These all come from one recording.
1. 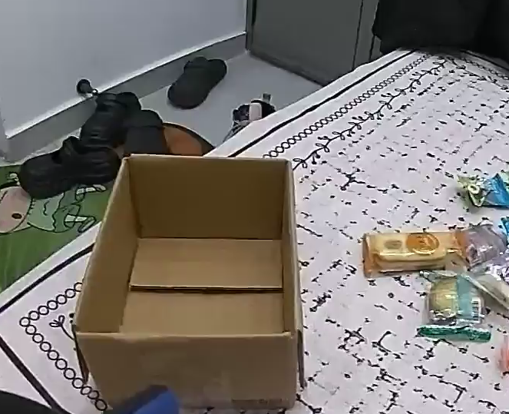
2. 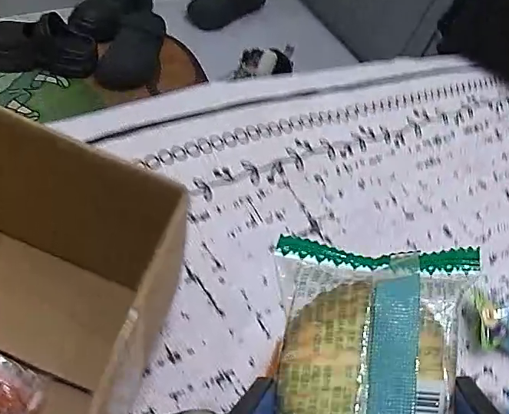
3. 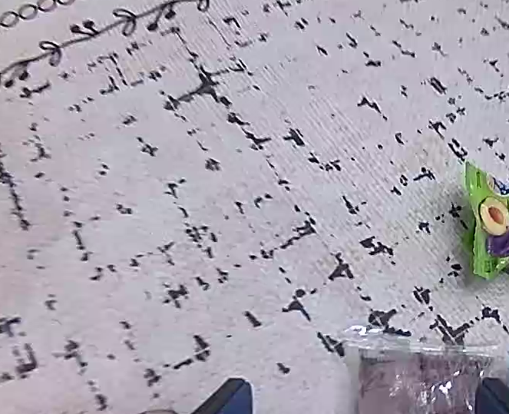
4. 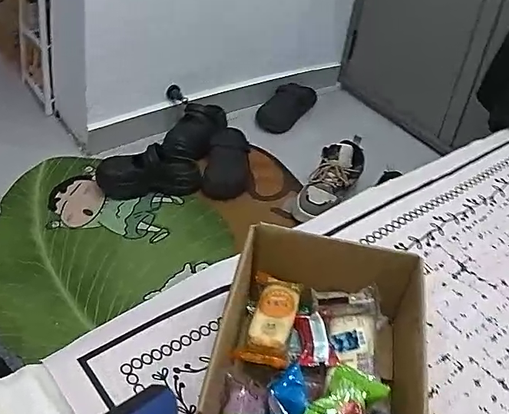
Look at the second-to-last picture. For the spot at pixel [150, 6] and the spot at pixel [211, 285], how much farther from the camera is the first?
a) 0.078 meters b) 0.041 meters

a

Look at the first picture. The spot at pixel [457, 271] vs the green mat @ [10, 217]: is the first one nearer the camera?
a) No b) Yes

b

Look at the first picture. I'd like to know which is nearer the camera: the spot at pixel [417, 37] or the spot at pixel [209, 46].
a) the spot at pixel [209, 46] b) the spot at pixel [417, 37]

b

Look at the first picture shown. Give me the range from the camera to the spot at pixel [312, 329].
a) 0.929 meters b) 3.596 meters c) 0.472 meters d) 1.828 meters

c

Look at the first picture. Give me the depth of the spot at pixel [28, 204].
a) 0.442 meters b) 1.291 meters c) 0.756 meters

b

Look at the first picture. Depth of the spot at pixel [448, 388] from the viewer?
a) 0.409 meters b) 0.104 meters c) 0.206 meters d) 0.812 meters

a

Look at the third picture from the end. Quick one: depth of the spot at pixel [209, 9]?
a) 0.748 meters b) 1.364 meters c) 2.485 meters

b

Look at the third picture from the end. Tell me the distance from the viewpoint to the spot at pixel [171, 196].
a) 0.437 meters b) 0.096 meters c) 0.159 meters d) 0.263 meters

d

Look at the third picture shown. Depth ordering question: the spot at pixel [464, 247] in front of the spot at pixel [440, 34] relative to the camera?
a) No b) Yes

b

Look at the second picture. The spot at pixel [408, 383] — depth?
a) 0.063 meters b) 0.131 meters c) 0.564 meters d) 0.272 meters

b

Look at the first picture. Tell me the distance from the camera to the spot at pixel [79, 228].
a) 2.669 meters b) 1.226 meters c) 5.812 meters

b

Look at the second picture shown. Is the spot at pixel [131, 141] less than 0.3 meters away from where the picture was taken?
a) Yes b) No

b

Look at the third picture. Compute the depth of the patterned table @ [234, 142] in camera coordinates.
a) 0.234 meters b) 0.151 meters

a

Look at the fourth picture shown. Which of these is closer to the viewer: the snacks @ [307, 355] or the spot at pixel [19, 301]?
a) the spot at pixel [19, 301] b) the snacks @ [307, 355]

b

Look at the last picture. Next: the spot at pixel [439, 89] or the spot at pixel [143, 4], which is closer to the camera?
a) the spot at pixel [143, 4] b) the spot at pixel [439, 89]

a

